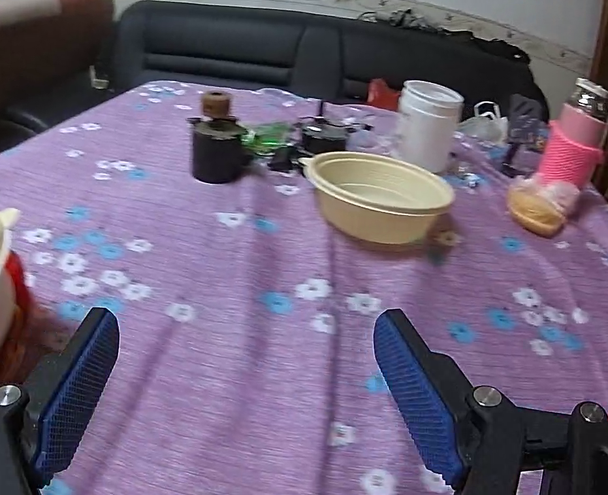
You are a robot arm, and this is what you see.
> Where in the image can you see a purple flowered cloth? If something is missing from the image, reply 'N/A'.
x=251, y=276
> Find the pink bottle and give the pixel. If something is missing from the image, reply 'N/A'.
x=571, y=145
